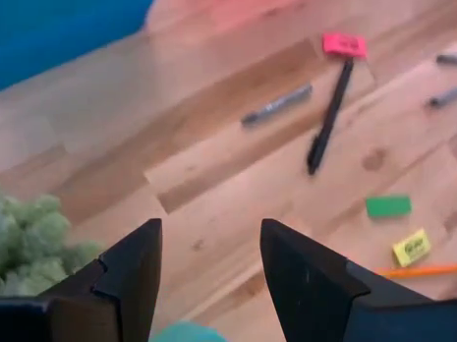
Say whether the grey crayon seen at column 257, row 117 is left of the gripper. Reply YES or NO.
NO
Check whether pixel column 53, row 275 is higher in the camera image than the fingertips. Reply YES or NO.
NO
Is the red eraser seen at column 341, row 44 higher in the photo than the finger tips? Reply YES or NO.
YES
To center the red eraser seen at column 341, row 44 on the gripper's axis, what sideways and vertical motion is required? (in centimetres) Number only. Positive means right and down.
(15.8, -7.6)
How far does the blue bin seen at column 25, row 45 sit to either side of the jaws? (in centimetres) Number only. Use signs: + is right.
-12.6
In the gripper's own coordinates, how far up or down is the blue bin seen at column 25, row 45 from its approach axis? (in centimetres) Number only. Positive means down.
-6.8
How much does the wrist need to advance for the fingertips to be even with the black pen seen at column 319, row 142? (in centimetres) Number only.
22.1
